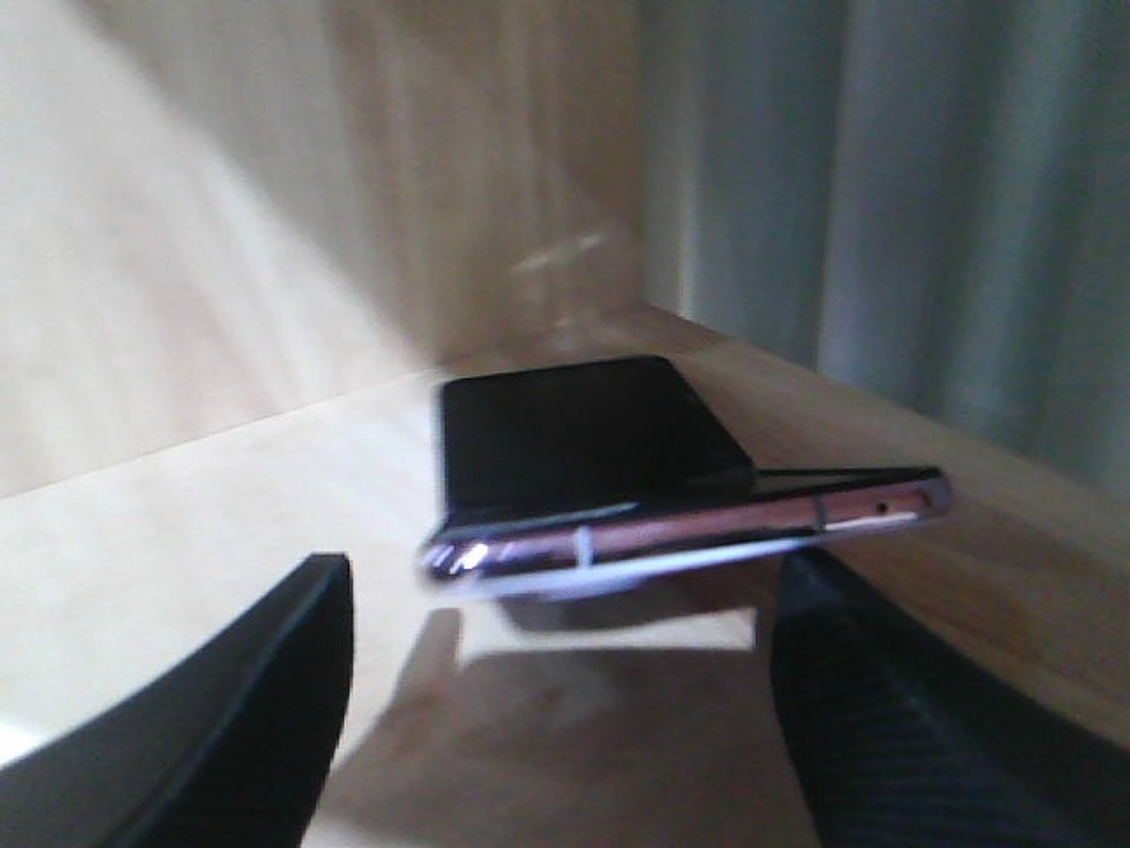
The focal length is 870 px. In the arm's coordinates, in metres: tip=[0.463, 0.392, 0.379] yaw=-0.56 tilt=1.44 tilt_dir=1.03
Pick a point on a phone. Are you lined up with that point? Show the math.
Phone: pixel (601, 467)
Where the gripper would land, going straight down: (592, 847)
Gap right in the picture ≈ 0.006 m
Gap up in the picture ≈ 0.111 m
Picture right, in the arm's axes = (cos(yaw), sin(yaw)) = (cos(-0.56), sin(-0.56)) = (0.847, -0.531)
Picture up, in the arm's axes = (-sin(yaw), cos(yaw)) = (0.531, 0.847)
Move = gap right × picture right + gap up × picture up = 0.006 × (0.847, -0.531) + 0.111 × (0.531, 0.847) = (0.064, 0.091) m
Goal = tip + move = (0.463, 0.392) + (0.064, 0.091) = (0.527, 0.483) m
Distance to move = √(0.064² + 0.091²) = 0.111 m
Lined up (within 0.02 m)? 0.111 ≥ 0.02, so no
